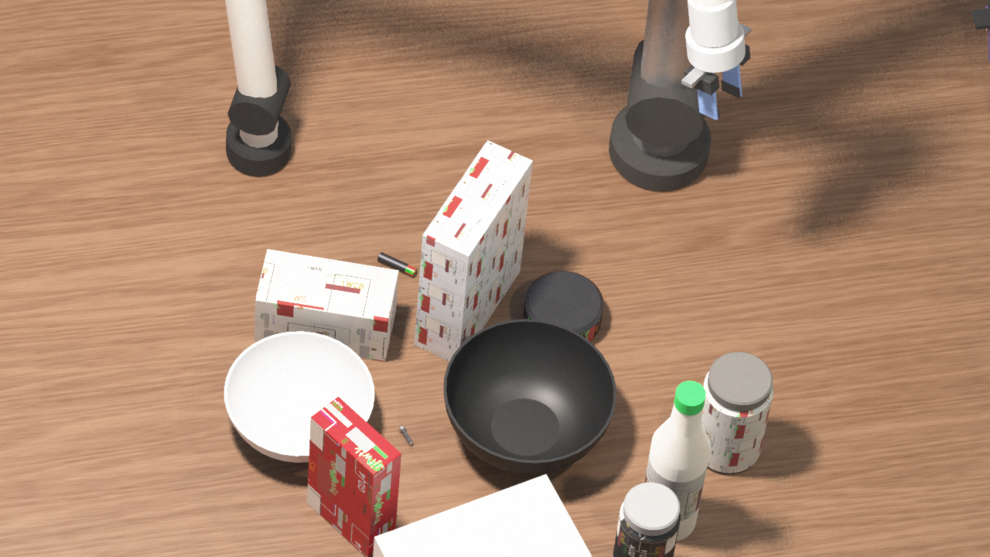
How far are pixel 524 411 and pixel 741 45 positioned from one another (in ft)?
1.516

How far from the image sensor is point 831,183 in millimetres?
4132

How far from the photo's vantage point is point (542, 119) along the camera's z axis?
4.160 meters

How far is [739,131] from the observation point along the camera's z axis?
4.167m

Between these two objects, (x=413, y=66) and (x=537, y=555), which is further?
(x=413, y=66)

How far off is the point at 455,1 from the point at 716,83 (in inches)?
21.62

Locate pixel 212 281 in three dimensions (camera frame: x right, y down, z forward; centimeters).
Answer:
(-30.5, 0.3, 400.1)

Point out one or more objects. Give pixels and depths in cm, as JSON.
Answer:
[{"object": "box", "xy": [352, 475], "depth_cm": 371.7}, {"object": "can", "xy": [565, 302], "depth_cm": 397.0}]

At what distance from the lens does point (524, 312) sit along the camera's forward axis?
398.3cm

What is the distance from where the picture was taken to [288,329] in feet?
12.899

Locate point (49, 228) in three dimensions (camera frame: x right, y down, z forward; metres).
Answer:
(-0.484, -0.054, 4.028)

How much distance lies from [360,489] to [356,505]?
0.035m

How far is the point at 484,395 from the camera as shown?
3922mm

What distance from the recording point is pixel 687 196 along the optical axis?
4.108 m

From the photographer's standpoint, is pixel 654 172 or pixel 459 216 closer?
pixel 459 216

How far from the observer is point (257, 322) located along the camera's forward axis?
3.930 meters

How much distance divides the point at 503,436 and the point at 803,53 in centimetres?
64.2
